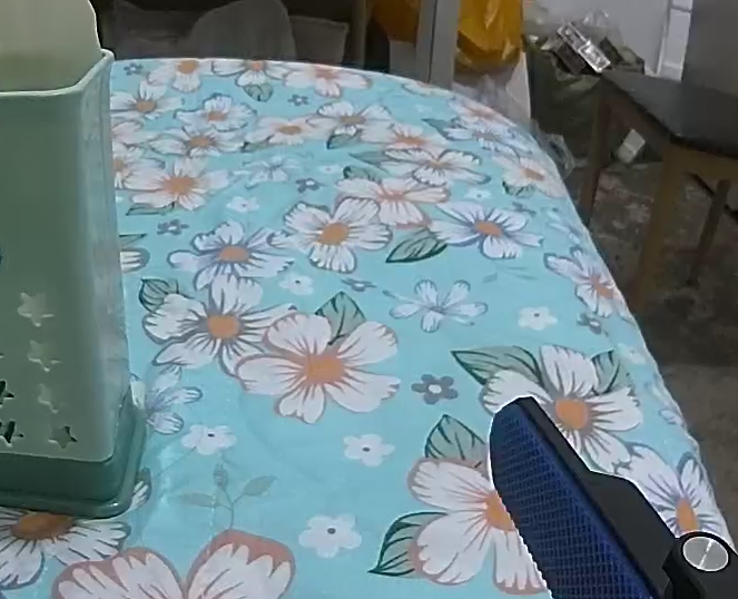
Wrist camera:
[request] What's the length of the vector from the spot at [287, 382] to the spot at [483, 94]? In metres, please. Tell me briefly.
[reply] The distance of the spot at [287, 382] from the spot at [483, 94] is about 1.547 m.
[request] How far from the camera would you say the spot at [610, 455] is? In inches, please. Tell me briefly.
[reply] Relative to the camera, the spot at [610, 455] sits at a depth of 9.8 in.
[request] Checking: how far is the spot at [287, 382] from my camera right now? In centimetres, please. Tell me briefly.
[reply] The spot at [287, 382] lies at roughly 27.1 cm from the camera.
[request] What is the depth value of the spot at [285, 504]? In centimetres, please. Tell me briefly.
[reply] The spot at [285, 504] sits 22.0 cm from the camera.
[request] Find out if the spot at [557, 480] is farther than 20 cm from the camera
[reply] no
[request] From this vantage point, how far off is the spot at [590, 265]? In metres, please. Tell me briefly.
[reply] From the lens, the spot at [590, 265] is about 0.382 m away.
